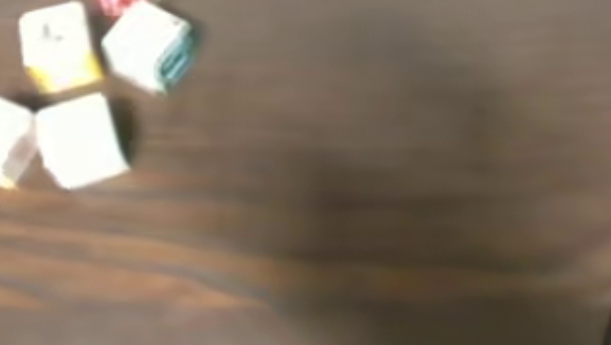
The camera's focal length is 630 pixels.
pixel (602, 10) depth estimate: 365 millimetres
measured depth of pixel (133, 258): 293 millimetres
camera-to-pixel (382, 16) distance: 357 millimetres
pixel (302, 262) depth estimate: 296 millimetres
